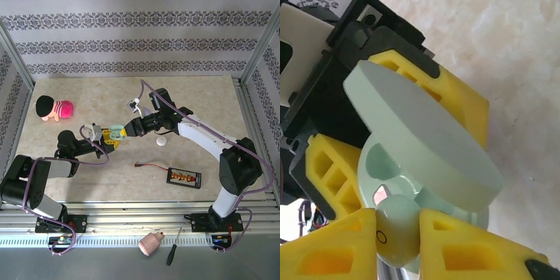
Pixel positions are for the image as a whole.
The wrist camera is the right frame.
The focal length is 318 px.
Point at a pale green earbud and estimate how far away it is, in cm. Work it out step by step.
Location: (396, 229)
Endpoints: (398, 195), (398, 266)
Size in pixels = 266 − 195 = 71 px
Physical size ≈ 2.0 cm
Distance from the camera = focal length × physical size / size in pixels = 318 × 2.0 / 71 = 9.0 cm
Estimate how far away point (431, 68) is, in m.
0.125
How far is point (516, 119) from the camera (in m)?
0.308
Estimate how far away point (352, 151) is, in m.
0.163
